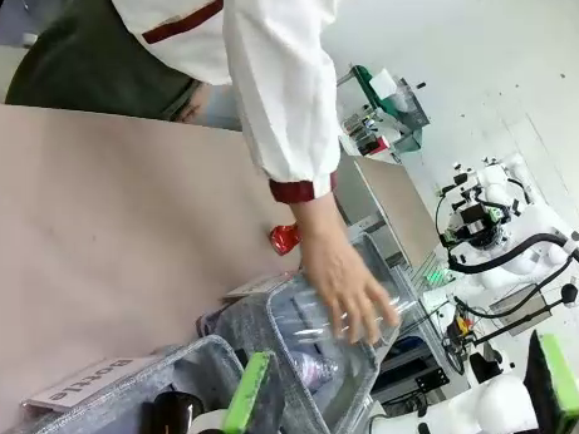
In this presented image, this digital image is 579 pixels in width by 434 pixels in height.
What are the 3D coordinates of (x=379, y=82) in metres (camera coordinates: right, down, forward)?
(0.469, -0.715, 2.300)

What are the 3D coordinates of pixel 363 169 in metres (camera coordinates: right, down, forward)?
(0.346, -0.222, 2.111)

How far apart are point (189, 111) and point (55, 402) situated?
2.129 feet

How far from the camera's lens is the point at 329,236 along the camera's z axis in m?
0.586

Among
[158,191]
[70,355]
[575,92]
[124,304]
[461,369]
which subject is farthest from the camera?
[575,92]

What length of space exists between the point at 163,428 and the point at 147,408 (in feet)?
0.091

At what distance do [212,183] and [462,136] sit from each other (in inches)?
122.59

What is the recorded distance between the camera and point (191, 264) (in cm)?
62.8

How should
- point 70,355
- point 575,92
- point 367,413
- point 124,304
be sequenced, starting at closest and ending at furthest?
1. point 70,355
2. point 124,304
3. point 367,413
4. point 575,92

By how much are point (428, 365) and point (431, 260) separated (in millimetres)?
628

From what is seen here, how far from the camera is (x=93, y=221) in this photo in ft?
1.678

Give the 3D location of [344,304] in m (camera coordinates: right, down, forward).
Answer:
(0.071, 0.114, 0.583)

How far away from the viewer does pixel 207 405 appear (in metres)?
0.494

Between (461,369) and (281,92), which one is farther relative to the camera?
(461,369)

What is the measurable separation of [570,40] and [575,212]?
1390mm

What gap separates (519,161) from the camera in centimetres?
321.1

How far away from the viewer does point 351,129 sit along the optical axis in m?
2.264

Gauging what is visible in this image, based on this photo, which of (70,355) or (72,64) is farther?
(72,64)

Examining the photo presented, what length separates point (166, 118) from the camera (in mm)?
809

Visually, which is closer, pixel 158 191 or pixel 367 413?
pixel 158 191

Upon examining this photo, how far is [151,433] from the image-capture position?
0.420 metres

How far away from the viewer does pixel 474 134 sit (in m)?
3.385

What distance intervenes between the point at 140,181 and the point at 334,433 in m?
0.439
